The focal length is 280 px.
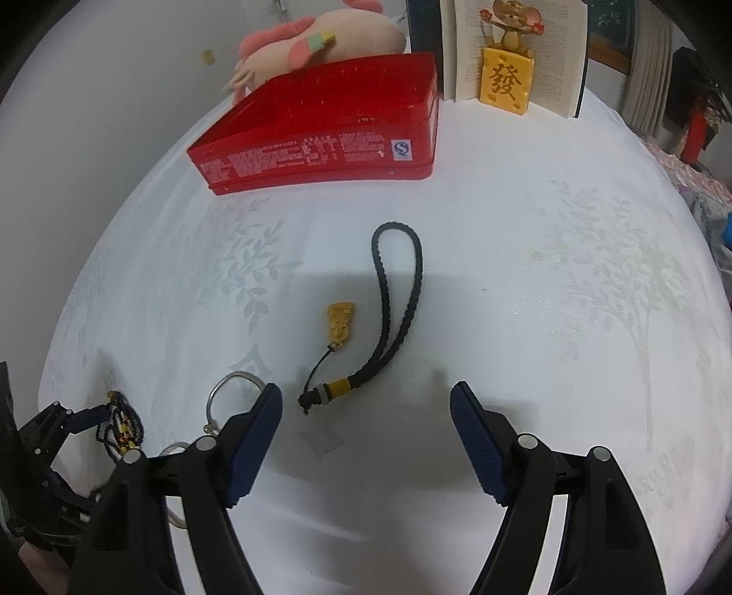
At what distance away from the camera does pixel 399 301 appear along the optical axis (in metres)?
0.163

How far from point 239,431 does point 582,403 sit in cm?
16.2

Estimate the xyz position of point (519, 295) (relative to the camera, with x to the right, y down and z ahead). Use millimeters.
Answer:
(92, -10, 149)

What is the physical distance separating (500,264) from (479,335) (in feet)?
0.170

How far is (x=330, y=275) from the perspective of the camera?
0.182 meters

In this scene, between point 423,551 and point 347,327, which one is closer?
point 423,551

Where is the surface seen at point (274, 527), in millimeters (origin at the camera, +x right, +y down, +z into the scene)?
(-49, 117, 114)

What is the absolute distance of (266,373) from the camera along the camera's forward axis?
0.159 m

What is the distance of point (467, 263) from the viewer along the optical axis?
0.166 m

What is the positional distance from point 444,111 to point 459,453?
35.4 cm

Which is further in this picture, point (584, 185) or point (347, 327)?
point (584, 185)

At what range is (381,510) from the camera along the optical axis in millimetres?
112

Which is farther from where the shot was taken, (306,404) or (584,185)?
(584,185)

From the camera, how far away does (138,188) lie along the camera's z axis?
406 millimetres

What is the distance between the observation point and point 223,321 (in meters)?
0.184

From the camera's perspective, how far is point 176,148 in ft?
1.467

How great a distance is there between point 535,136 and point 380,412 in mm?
322

